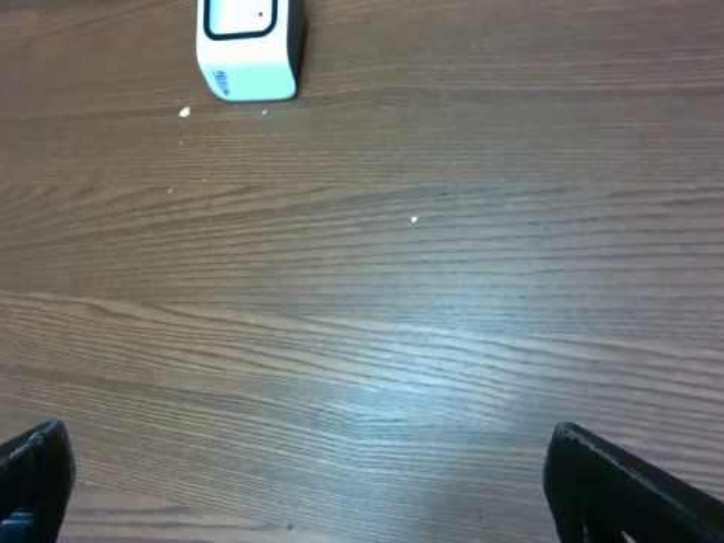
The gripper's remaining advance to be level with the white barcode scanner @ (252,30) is 0.411 metres.
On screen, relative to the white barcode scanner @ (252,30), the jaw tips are lower.
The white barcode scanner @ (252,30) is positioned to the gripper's left.
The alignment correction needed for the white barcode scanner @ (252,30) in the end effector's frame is 0.051 metres to the left and 0.084 metres up.
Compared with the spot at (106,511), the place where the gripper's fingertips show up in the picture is higher.
